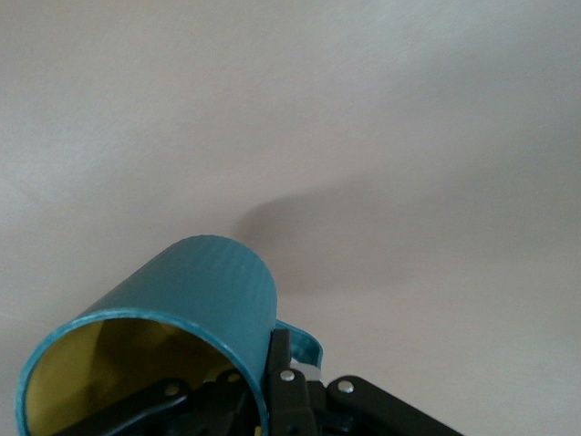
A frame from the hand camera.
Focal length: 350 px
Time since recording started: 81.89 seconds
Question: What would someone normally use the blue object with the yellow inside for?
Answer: Holding drinks

Question: Tell me the distance between the camera and the point at (531, 164).
Answer: about 25.0 centimetres

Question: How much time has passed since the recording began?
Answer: The recording began 81.89 seconds ago.

Question: When you look at this photo, can you tell me which of the two, the cup at pixel (208, 283) or the point at (530, 283), is positioned farther away from the camera that took it?
Answer: the point at (530, 283)

Question: Please tell me the depth of the point at (212, 186) as seen from the camera.
Answer: about 25.6 centimetres

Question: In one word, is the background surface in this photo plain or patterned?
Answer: Plain

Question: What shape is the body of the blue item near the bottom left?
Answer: A hollow cylinder

Question: If I'm looking through this camera, how far away is the point at (62, 26)?
Answer: about 22.6 centimetres

